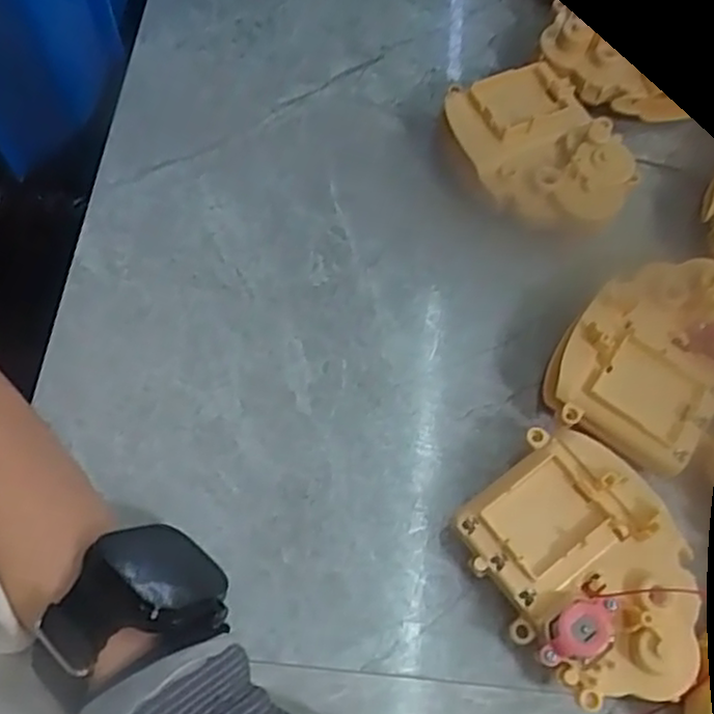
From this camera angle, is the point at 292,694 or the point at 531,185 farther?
the point at 531,185

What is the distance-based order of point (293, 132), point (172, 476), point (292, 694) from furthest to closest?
point (293, 132), point (172, 476), point (292, 694)

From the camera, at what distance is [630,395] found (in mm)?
309

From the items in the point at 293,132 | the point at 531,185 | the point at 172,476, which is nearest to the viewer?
the point at 172,476

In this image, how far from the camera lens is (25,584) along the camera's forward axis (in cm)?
25.0

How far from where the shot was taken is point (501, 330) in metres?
0.352

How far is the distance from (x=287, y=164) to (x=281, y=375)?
0.402 ft

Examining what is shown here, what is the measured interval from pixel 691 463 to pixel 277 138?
26.1 cm

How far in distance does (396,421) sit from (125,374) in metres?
0.125

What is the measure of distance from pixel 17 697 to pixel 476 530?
0.613 ft

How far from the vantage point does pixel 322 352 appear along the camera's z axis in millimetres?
342

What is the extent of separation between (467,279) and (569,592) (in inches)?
6.09

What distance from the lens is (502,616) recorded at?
300 millimetres

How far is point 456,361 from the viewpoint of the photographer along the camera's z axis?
34.6 centimetres

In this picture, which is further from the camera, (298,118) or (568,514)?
(298,118)

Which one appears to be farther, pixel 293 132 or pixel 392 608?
pixel 293 132

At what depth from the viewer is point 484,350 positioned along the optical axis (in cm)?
34.9

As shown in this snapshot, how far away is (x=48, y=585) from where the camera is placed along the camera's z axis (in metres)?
0.253

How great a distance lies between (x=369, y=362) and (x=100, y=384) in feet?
0.399

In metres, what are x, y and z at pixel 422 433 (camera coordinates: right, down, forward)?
(0.029, 0.034, 0.329)

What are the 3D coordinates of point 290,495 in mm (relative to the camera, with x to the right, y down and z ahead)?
(-29, 59, 314)

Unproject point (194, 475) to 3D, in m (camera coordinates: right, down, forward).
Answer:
(-0.070, 0.051, 0.316)

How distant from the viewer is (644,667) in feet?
0.872
